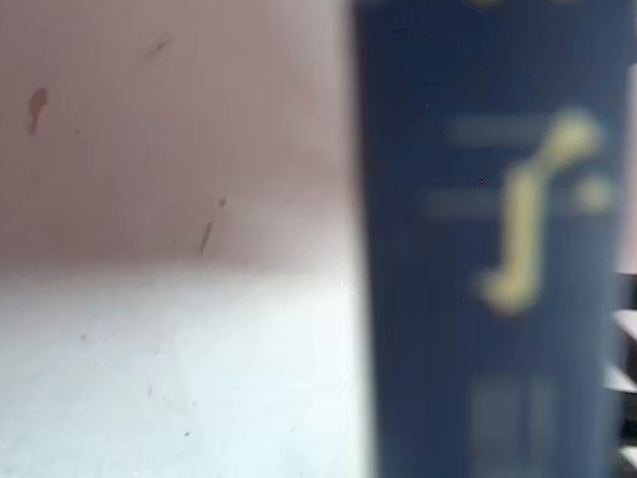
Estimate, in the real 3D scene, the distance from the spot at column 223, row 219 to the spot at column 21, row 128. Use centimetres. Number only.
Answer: 6
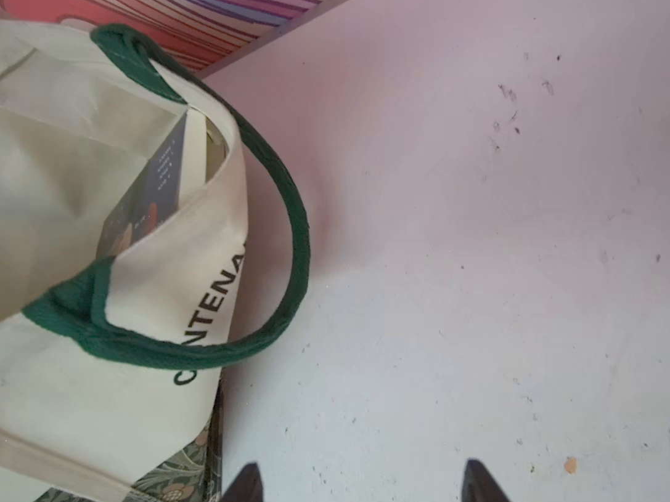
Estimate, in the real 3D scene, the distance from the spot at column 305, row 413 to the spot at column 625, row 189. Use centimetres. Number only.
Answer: 25
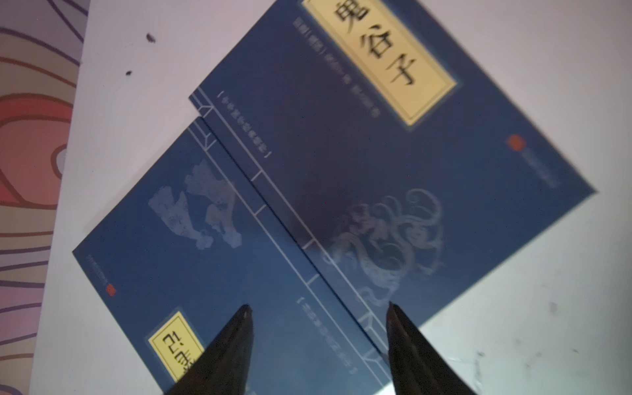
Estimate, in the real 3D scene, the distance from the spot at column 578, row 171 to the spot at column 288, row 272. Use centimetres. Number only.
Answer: 17
